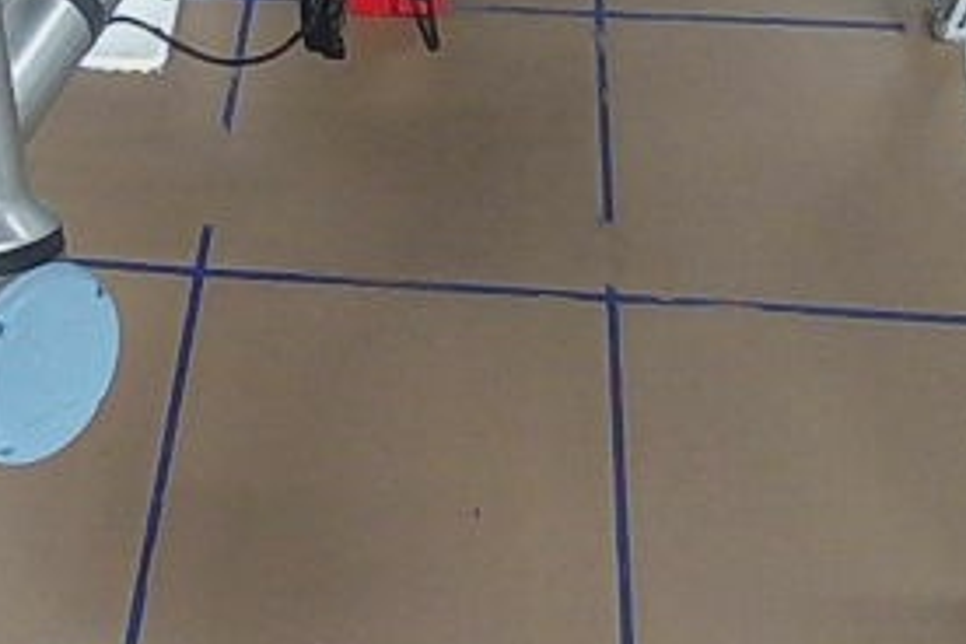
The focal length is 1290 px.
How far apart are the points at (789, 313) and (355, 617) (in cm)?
51.1
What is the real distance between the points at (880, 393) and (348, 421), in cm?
48.5
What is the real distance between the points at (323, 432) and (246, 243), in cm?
22.9
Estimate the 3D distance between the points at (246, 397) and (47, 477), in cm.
18.8
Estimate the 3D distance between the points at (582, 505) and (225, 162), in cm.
51.6
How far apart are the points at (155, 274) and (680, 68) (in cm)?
61.6
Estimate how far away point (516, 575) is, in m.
1.074
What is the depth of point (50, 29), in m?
0.904
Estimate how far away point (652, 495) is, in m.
1.116
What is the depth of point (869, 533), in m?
1.097
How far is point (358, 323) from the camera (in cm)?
122.2
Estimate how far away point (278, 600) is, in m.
1.063
